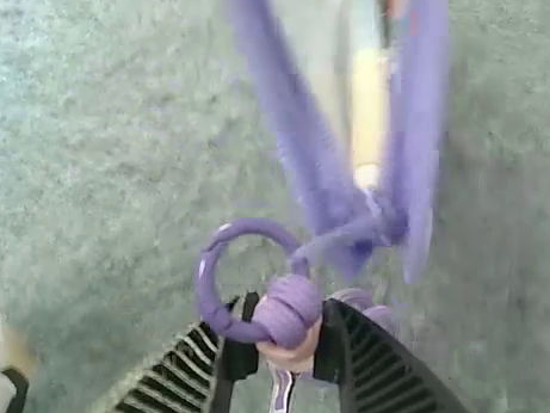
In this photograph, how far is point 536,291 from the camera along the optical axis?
0.249 meters

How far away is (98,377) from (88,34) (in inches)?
9.29

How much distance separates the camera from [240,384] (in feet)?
0.794

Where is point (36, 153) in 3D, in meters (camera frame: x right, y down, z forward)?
(-0.137, -0.031, 0.326)

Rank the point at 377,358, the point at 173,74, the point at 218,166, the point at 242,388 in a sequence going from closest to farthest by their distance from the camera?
1. the point at 377,358
2. the point at 242,388
3. the point at 218,166
4. the point at 173,74

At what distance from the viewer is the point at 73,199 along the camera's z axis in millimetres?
306

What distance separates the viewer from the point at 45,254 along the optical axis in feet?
0.949

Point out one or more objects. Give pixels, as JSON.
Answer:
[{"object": "yellowish stick", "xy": [368, 102]}]

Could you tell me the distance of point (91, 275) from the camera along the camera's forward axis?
0.918ft

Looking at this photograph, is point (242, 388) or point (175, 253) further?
point (175, 253)

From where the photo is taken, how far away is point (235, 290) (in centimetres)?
26.6

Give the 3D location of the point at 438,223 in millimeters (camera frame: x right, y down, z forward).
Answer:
(85, 9, 274)

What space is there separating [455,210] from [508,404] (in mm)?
99

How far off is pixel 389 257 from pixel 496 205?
66 millimetres

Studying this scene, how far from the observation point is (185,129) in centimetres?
32.5

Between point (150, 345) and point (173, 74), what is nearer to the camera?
point (150, 345)

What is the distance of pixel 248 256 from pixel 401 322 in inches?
3.27

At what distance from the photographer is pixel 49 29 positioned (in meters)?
0.385
